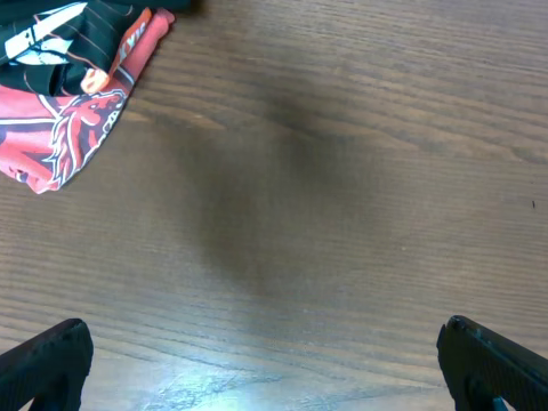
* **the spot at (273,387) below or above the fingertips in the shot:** below
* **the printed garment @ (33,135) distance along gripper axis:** 193 millimeters
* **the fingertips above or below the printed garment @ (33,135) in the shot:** below
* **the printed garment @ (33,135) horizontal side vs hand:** left
